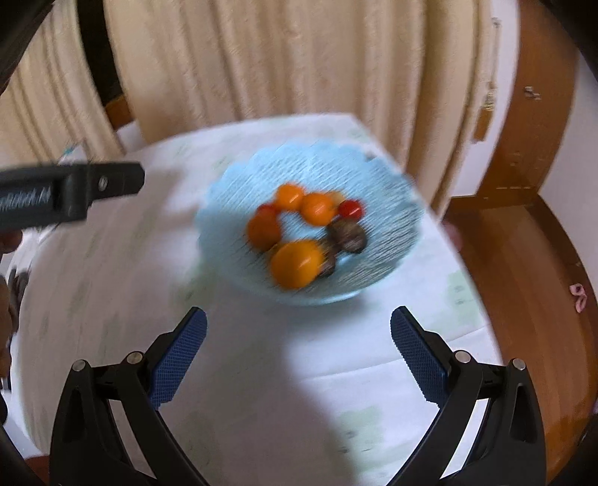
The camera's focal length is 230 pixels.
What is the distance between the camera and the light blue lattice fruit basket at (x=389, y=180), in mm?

About 233 mm.

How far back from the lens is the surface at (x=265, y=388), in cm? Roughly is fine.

About 16 cm.

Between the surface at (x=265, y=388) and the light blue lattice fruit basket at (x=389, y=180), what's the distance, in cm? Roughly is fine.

About 24 cm.

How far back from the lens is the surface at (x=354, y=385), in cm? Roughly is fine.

About 15 cm.

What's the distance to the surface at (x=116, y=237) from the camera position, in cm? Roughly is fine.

About 28 cm.

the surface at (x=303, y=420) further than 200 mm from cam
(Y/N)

N.

